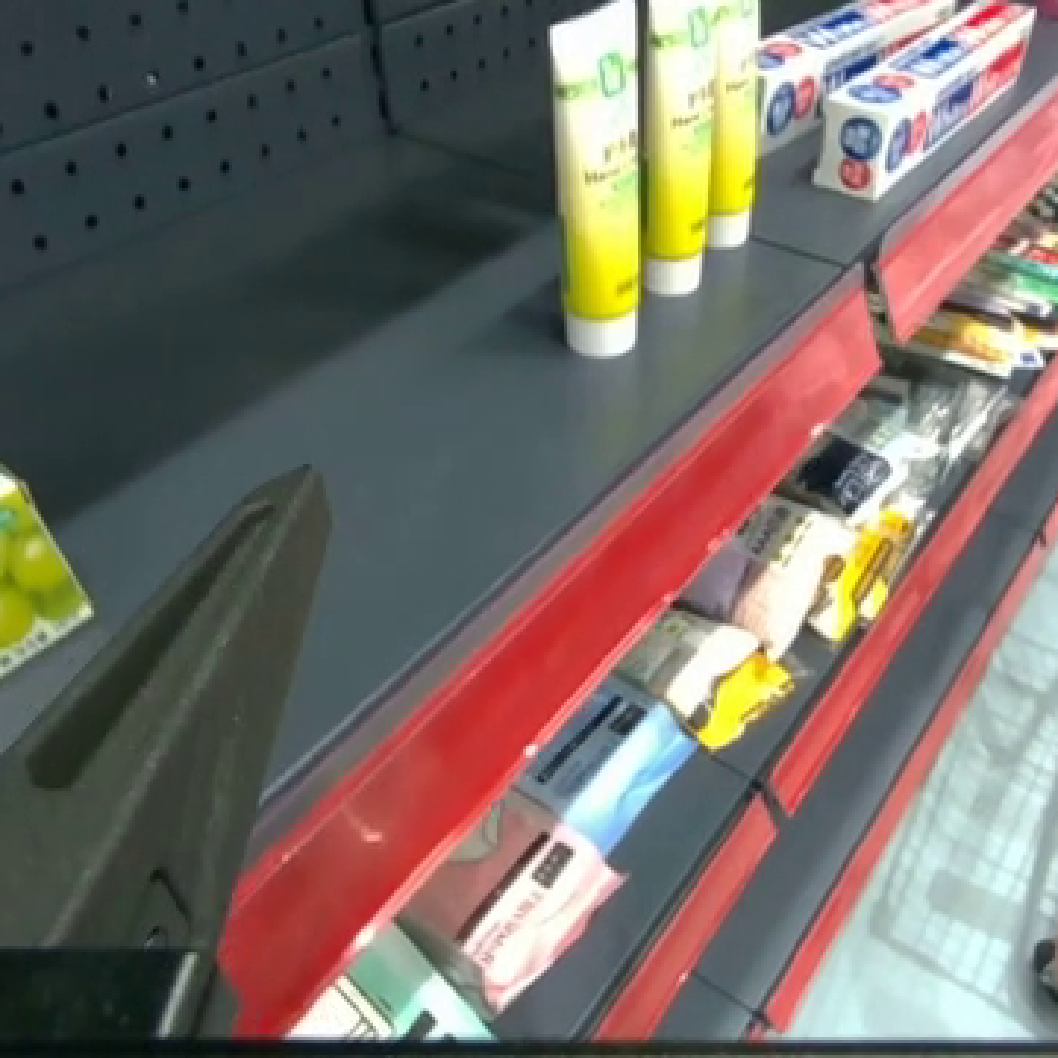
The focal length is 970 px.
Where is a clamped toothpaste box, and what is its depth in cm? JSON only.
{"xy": [595, 777], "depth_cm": 68.9}
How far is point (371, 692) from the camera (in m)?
0.264
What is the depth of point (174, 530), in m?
0.317
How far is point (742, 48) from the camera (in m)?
0.392
